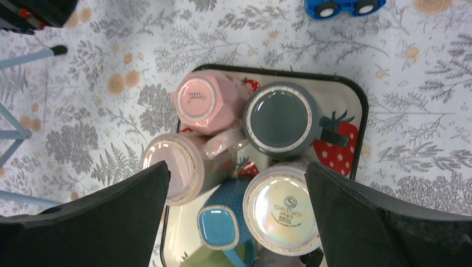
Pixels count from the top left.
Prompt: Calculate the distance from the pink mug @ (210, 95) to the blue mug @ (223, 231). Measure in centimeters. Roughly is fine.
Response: 15

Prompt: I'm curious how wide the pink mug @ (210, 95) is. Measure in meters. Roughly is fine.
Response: 0.08

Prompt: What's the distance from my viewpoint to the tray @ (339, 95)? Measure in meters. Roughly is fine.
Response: 0.31

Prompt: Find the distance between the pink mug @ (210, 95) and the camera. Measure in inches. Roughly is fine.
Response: 10

